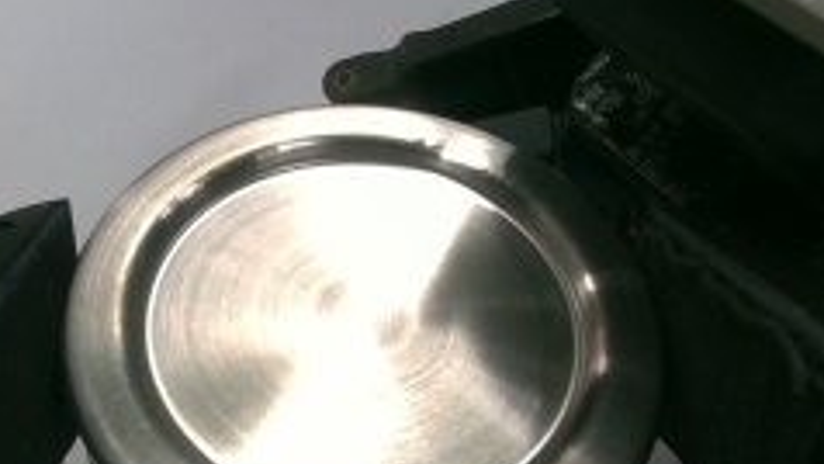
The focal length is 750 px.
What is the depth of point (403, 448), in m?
0.08
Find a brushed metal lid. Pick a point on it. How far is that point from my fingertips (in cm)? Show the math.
Where the fingertips would meet: pixel (341, 289), depth ≈ 10.8 cm
Brushed metal lid: pixel (361, 330), depth ≈ 9.1 cm
Ahead = object depth - fingertip depth = 9.1 - 10.8 = -1.7 cm
Right of the fingertips ≈ 0.2 cm
Down from the fingertips ≈ 0.6 cm
Total distance = √(ahead² + right² + down²) = √((-1.7)² + 0.2² + 0.6²) = 1.8 cm
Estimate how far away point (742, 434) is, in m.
0.08
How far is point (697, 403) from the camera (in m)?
0.09
